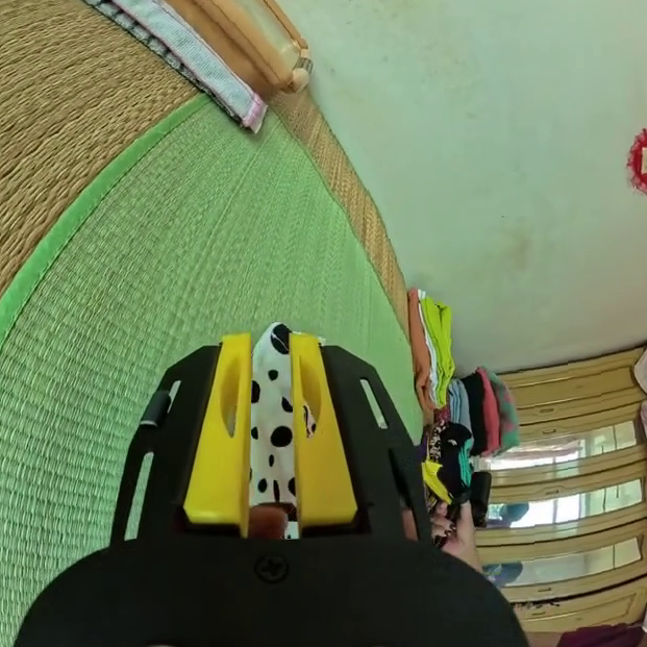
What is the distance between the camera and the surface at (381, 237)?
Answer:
about 106.4 cm
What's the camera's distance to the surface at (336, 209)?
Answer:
about 67.1 cm
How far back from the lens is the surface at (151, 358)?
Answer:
about 20.2 cm
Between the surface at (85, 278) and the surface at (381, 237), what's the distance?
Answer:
about 102.0 cm
